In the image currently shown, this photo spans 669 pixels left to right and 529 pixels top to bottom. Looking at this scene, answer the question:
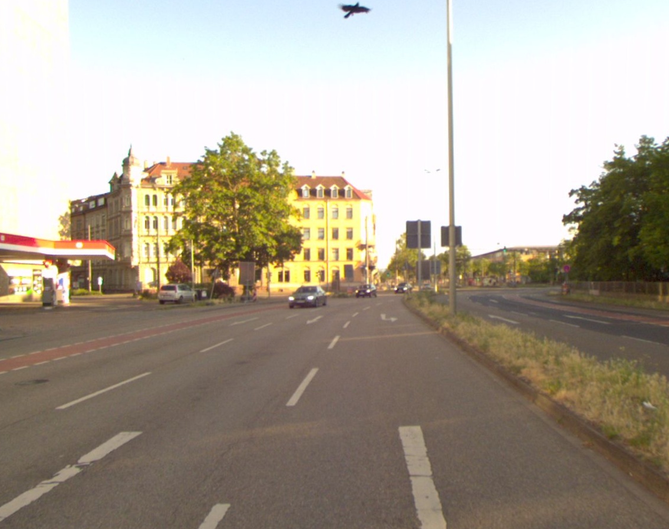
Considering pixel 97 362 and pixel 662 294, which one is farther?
pixel 662 294

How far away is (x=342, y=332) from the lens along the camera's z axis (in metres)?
17.7

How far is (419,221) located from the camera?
5117 cm

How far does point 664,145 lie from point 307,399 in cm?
3670

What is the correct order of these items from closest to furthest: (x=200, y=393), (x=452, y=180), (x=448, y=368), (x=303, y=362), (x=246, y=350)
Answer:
(x=200, y=393) → (x=448, y=368) → (x=303, y=362) → (x=246, y=350) → (x=452, y=180)

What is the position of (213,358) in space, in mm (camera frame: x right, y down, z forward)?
(-2733, 2176, 12428)

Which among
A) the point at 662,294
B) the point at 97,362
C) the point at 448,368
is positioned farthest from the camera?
the point at 662,294

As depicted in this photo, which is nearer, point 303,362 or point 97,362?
point 303,362

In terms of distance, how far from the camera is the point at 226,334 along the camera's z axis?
59.6 feet

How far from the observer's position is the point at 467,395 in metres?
7.56

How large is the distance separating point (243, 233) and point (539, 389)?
50224mm

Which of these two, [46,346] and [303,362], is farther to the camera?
[46,346]

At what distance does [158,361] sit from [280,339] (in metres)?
4.51

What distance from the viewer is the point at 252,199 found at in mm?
50766

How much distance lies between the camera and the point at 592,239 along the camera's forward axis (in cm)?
3668

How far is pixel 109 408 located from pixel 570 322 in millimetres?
16823

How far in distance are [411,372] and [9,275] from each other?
4850 cm

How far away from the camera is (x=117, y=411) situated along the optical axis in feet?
24.3

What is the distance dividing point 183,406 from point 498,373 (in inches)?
191

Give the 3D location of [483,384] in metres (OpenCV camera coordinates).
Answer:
(2.38, 1.90, 8.29)

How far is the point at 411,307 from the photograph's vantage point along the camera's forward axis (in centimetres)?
2861

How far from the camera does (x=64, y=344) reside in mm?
16951

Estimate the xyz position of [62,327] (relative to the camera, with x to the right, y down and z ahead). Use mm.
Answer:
(-11245, 2682, 23005)
